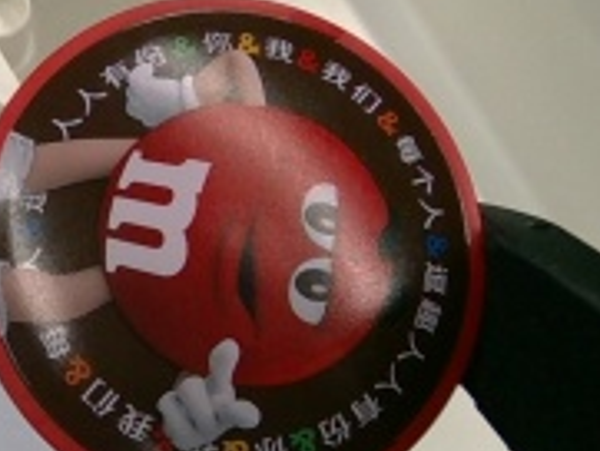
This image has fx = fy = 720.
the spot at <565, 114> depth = 29.4 cm
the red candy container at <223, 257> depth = 8.4 cm
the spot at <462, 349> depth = 9.2 cm
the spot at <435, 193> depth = 9.2 cm
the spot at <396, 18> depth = 31.5 cm
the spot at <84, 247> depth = 8.0 cm
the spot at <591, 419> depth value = 8.0 cm
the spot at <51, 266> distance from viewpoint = 7.9 cm
